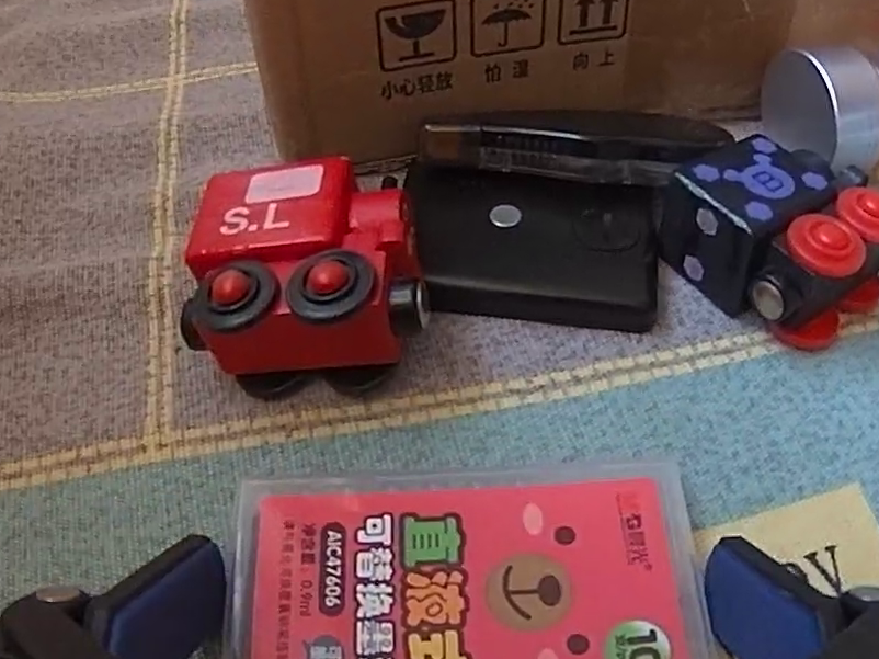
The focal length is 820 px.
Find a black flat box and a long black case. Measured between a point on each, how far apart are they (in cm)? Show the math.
Black flat box: at (541, 252), depth: about 19.8 cm
Long black case: at (572, 143), depth: about 19.9 cm
Offset in the image plane: about 2.9 cm
Depth offset = 19.9 - 19.8 = 0.1 cm
Distance = sqrt(offset in the image plane^2 + depth offset^2) = sqrt(2.9^2 + 0.1^2) = 2.9 cm
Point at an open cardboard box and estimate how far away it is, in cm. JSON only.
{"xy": [617, 0], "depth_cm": 20.1}
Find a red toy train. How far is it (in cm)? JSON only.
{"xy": [289, 286], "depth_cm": 16.3}
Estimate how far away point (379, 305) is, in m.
0.162
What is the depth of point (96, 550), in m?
0.157
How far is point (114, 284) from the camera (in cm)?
19.9
